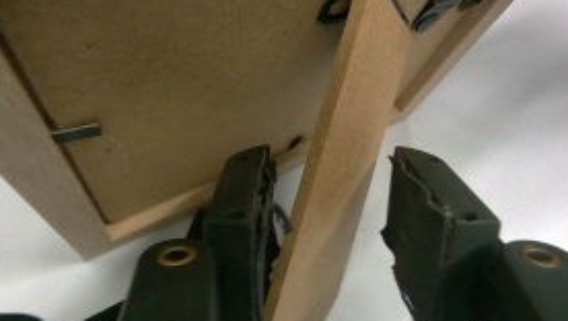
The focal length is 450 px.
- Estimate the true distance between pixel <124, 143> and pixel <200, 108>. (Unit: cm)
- Estimated: 1.7 centimetres.
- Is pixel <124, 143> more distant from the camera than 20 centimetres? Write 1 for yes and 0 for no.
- 0
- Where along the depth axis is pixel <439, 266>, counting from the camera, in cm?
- Estimated at 7.1 centimetres.
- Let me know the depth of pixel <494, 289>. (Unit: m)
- Estimated at 0.065 metres.
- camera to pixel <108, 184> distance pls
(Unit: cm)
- It's 10.1 centimetres away.
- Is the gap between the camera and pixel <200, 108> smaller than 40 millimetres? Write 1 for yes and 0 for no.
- 0
